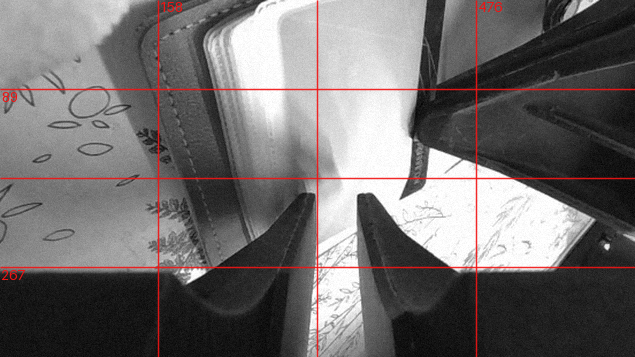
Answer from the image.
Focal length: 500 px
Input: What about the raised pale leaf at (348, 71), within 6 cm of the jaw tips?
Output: Yes.
